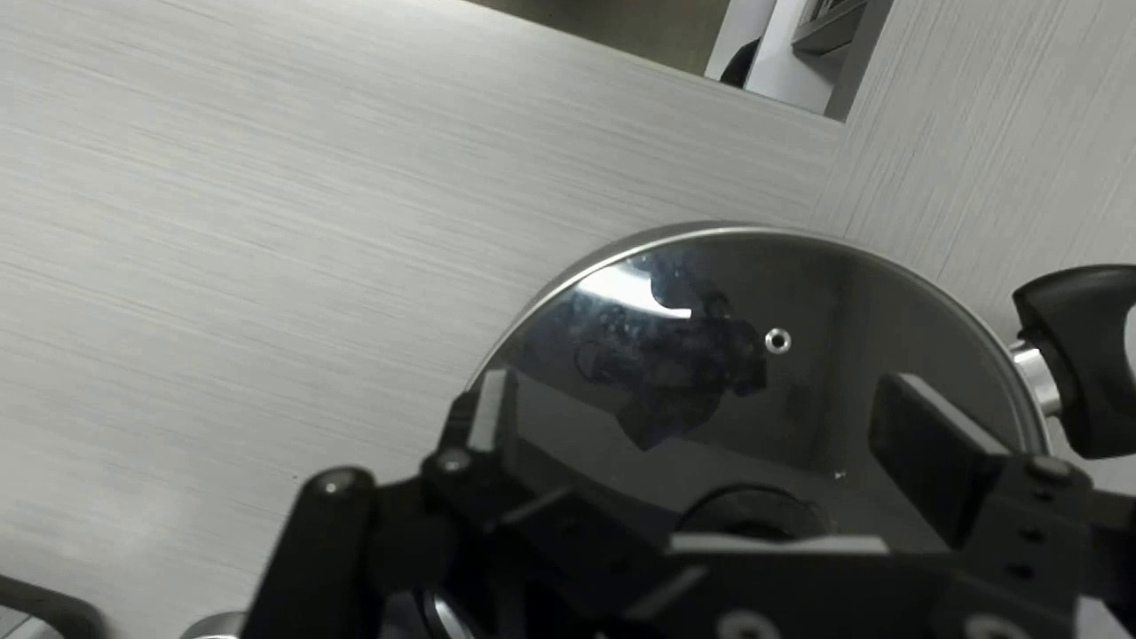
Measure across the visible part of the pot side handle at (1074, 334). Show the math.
Actual size ≈ 7.3 cm
Edges: (1074, 268), (1074, 449)
Size in pixels = 449 - 268 = 181 px
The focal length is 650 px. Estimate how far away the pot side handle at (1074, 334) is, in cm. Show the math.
Distance from the camera = focal length × actual size / size in pixels = 650 × 7.3 / 181 = 26.2 cm
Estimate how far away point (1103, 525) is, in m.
0.111
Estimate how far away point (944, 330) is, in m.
0.240
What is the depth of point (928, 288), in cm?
23.8
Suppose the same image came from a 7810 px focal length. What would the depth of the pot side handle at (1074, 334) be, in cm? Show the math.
Distance from the camera = focal length × actual size / size in pixels = 7810 × 7.3 / 181 = 315.0 cm
